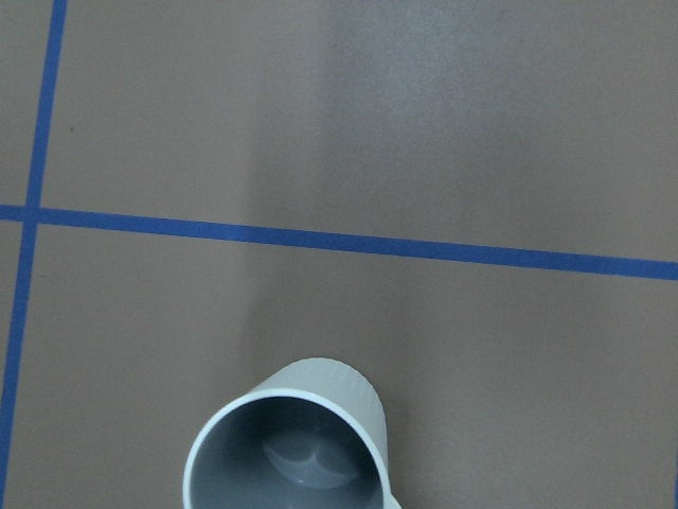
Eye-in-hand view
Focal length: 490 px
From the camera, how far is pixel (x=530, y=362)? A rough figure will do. 28 cm
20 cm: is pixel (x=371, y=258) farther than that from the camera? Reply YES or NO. YES
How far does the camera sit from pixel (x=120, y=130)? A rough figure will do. 31 cm
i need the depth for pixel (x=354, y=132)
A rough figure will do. 30 cm
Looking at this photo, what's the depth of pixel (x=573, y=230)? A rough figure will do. 28 cm
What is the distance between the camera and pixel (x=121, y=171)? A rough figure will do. 31 cm
